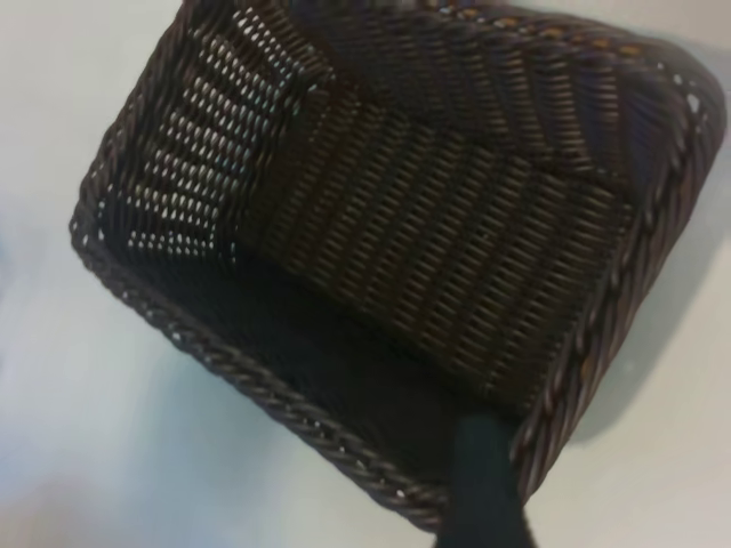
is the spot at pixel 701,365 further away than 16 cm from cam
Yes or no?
Yes

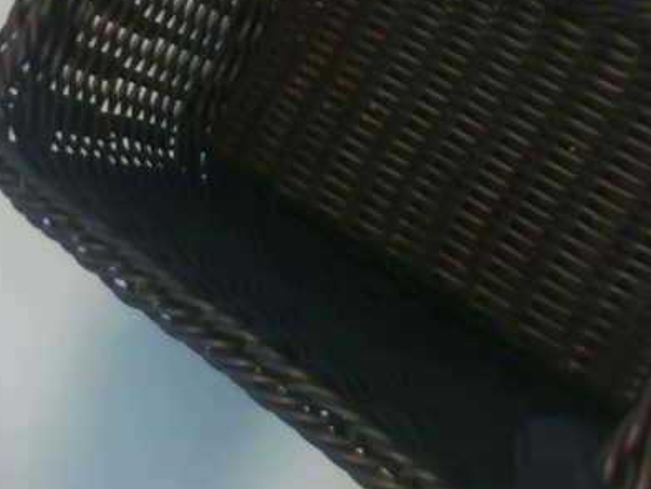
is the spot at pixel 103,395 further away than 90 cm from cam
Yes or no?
No

